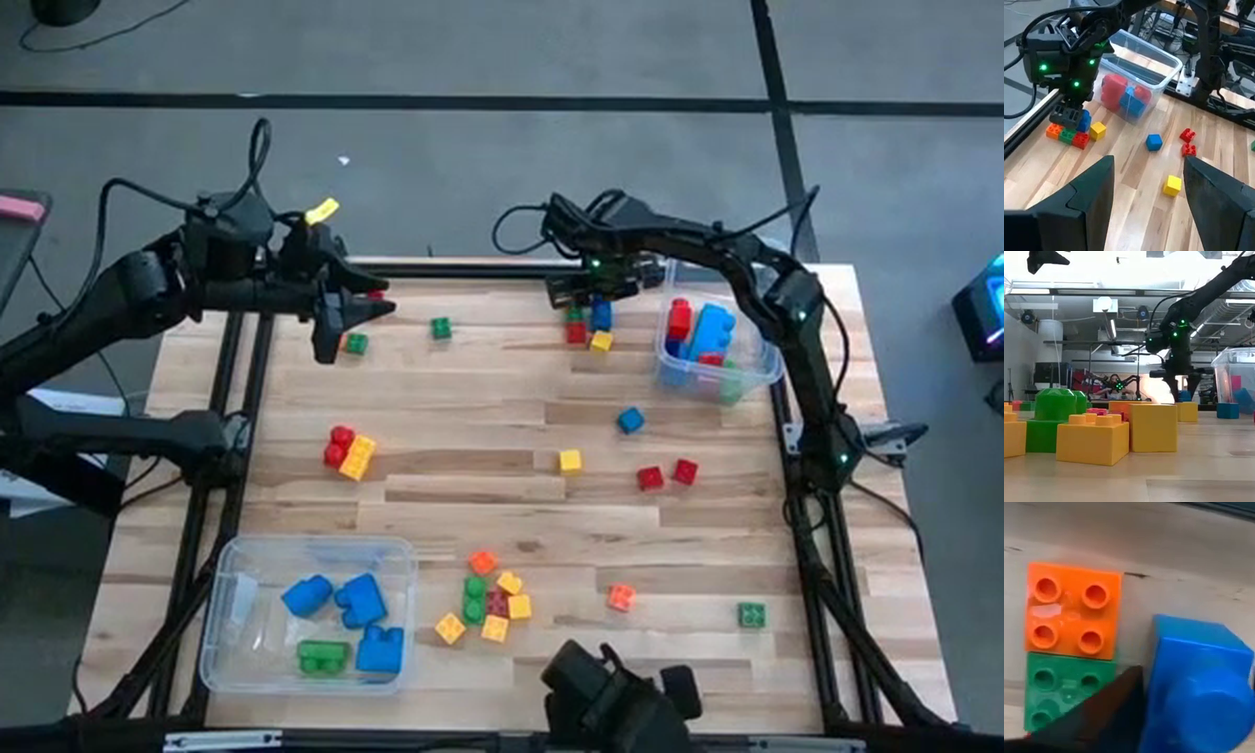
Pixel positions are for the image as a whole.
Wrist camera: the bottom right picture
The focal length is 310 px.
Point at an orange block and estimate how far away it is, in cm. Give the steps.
Position in the image: (1074, 610)
Opposite edges: (1027, 606), (1117, 615)
Apparent size = sqrt((1117 - 1027)**2 + (615 - 606)**2) = 90 px
True size ~ 3.1 cm
Distance from the camera = focal length * true size / apparent size = 310 * 3.1 / 90 = 10.7 cm
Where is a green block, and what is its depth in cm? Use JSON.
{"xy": [1063, 691], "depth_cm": 11.6}
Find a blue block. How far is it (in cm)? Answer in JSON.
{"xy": [1196, 691], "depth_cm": 7.9}
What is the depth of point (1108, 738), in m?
0.07
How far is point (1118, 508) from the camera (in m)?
0.12
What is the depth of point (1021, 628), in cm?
12.9
